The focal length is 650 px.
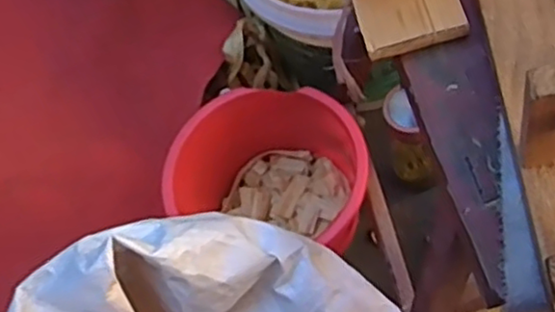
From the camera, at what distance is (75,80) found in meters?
0.958

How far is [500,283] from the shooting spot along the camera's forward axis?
0.404 metres

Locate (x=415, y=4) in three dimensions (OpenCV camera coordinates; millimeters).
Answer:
(108, -119, 494)

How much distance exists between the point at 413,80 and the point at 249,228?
18.1 cm

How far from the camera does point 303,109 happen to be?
2.648ft

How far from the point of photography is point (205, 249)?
0.513 meters

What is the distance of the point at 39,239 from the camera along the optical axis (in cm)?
92.6

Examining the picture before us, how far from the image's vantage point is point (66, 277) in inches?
19.65

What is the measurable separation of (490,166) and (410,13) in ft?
0.448

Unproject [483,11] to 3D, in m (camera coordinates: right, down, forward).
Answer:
(0.155, -0.111, 0.471)

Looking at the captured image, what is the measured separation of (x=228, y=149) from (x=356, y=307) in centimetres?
31.8

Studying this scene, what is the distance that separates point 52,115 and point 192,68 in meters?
0.245

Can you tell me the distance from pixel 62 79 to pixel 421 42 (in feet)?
2.025

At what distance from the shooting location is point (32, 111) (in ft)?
3.147

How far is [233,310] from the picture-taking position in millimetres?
581

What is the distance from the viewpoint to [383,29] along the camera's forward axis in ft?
1.605

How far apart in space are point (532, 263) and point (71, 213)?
2.216 ft

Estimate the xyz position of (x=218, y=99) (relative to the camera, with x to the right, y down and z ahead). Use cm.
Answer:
(-6.4, -6.6, 79.5)
